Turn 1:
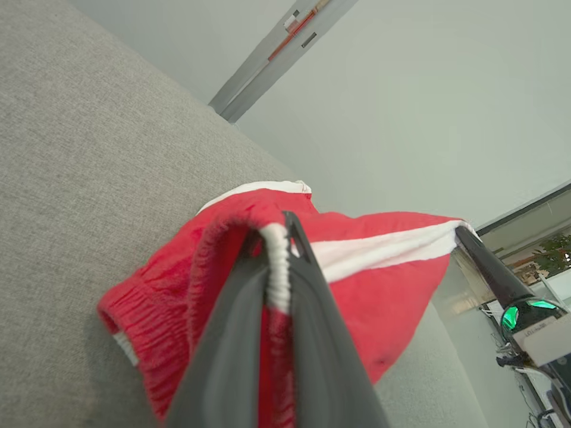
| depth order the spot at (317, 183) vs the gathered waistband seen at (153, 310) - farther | The spot at (317, 183). |
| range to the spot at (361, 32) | 57.1 centimeters. |
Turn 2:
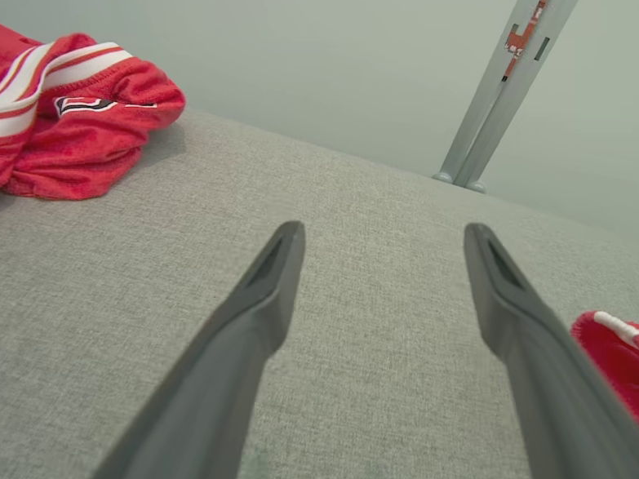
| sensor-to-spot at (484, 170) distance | 67.9 centimeters. |
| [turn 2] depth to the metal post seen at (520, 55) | 54.9 centimeters. |
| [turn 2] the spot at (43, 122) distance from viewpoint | 26.4 centimeters. |
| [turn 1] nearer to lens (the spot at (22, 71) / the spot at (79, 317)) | The spot at (79, 317). |
